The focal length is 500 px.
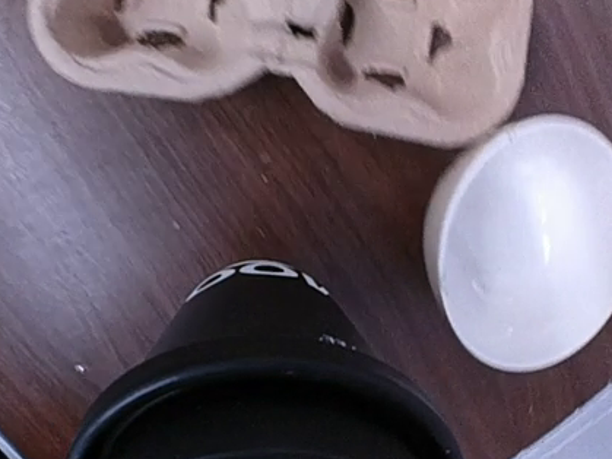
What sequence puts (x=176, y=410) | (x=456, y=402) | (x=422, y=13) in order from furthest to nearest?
(x=456, y=402) > (x=422, y=13) > (x=176, y=410)

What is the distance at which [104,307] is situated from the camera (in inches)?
9.51

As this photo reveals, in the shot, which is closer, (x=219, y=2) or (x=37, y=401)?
(x=219, y=2)

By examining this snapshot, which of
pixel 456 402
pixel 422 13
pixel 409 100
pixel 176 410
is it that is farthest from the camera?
pixel 456 402

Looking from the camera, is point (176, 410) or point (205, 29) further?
point (205, 29)

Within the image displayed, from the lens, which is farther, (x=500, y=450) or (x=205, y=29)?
(x=500, y=450)

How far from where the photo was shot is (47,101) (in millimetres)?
216

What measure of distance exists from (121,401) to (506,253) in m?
0.223

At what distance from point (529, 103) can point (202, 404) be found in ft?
0.829

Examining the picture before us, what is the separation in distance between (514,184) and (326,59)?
117 mm

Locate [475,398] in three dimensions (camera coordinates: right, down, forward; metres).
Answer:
(0.110, 0.105, 0.292)

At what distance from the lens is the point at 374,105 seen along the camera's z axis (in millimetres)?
202

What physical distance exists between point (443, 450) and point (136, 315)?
19.5cm

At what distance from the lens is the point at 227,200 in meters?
0.242

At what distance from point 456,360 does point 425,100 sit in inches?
6.03

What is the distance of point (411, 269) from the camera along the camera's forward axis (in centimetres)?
26.6

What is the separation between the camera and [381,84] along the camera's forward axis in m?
0.241

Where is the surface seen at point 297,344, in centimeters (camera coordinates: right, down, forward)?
(-0.1, 2.0, 8.6)

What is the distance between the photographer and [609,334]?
0.996ft

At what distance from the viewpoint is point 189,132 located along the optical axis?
23.2cm

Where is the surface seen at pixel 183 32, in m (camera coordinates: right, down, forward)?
(-0.056, -0.094, 0.218)

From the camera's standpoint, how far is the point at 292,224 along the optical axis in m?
0.250

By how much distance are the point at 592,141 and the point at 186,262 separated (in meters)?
0.206
